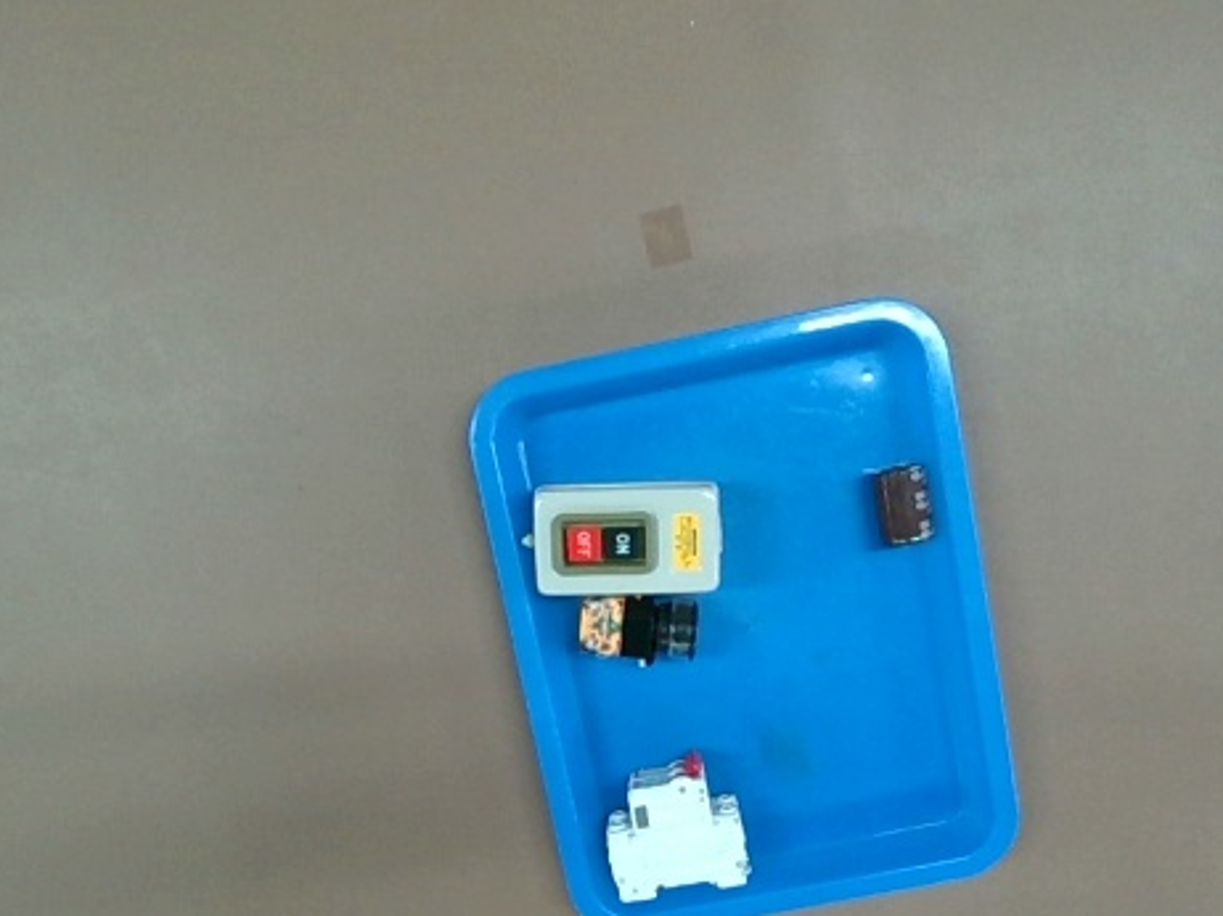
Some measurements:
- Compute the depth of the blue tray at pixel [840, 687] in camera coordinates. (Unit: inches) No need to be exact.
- 24 inches.
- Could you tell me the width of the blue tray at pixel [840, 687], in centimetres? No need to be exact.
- 26 centimetres.
